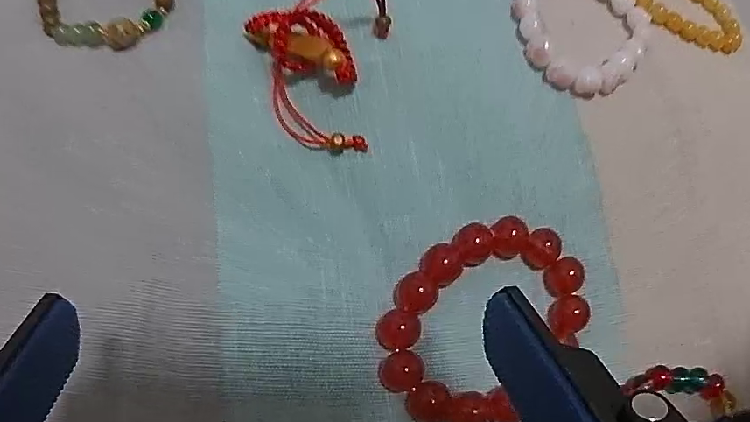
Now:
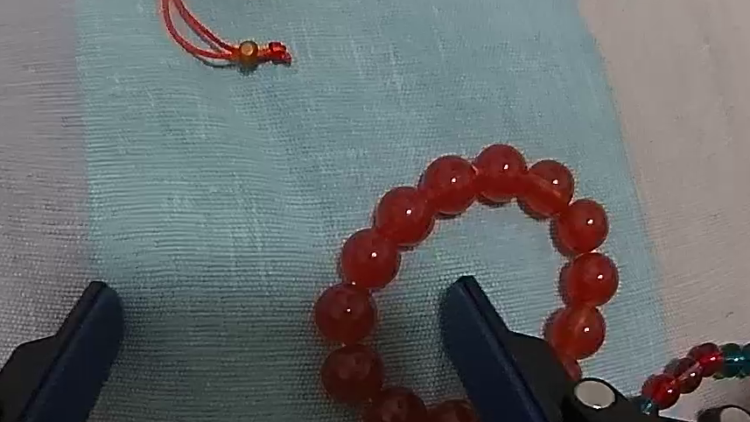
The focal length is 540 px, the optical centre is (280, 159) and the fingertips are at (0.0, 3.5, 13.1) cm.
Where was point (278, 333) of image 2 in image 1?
[351, 342]
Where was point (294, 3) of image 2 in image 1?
[369, 104]
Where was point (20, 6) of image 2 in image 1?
[156, 87]
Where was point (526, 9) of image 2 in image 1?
[537, 112]
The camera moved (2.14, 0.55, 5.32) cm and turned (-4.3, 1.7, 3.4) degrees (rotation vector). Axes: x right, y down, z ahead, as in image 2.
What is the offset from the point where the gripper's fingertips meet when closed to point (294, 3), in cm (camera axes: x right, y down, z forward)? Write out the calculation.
Same point in image 1: (369, 104)
Lens distortion: small
Corrected for the turn = (369, 104) rotated by (4.3, -1.7, -3.4) degrees = (349, 58)
Shift in x = 349 − 294 = 55 px
Pixels from centre = 349 − 280 = 69 px
Depth = (focal length × move right − pixels from centre × move ahead) ÷ shift = (540 × 2.14 − 69 × 5.32) ÷ 55 = (1155.6 − 367.08) ÷ 55 = 788.52 ÷ 55 = 14.3 cm
Right of the camera = (x − centre x) × depth ÷ focal length = (294 − 280) × 14.3 ÷ 540 = 0.4 cm
Down from the camera = (y − centre y) × depth ÷ focal length = (3 − 159) × 14.3 ÷ 540 = -4.1 cm
Offset = (right, down, depth) − fingertips = (0.4, -4.1, 14.3) − (0.0, 3.5, 13.1) = (0.4, -7.6, 1.2) cm
Would the fingertips close on that exact spot? no
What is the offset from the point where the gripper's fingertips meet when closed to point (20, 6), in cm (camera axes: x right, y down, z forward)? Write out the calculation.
Same point in image 1: (156, 87)
Lens distortion: too large to triangulate
Depth ≈ 14.1 cm
Right of the camera ≈ -7.7 cm
Down from the camera ≈ -4.5 cm
Offset = (right, down, depth) − fingertips = (-7.7, -4.5, 14.1) − (0.0, 3.5, 13.1) = (-7.7, -8.0, 1.0) cm
Would the fingertips close on that exact spot? no
